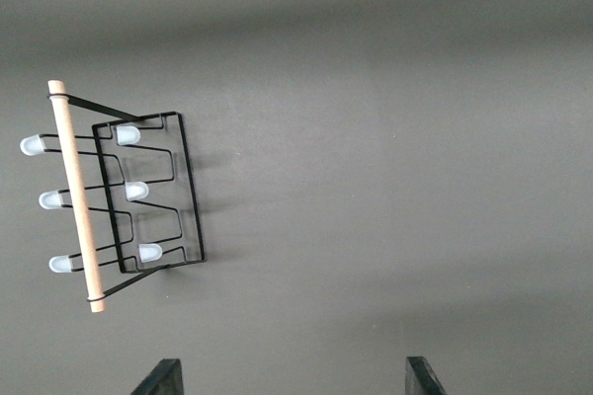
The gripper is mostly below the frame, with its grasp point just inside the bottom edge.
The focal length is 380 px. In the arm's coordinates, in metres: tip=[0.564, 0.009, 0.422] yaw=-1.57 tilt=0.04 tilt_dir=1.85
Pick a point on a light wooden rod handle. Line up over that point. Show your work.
Light wooden rod handle: at (55, 86)
Spot straight below the gripper: (323, 251)
Gap right in the image ≈ -0.273 m
Gap up in the image ≈ 0.202 m
Image right, in the arm's axes = (cos(yaw), sin(yaw)) = (cos(-1.57), sin(-1.57)) = (0.001, -1.000)
Image up, in the arm's axes = (-sin(yaw), cos(yaw)) = (1.000, 0.001)
Move = gap right × image right + gap up × image up = -0.273 × (0.001, -1.000) + 0.202 × (1.000, 0.001) = (0.202, 0.273) m
Goal = tip + move = (0.564, 0.009) + (0.202, 0.273) = (0.766, 0.282) m
Length of the move = √(0.202² + 0.273²) = 0.340 m
Lined up already (within 0.02 m)? 0.340 ≥ 0.02, so no
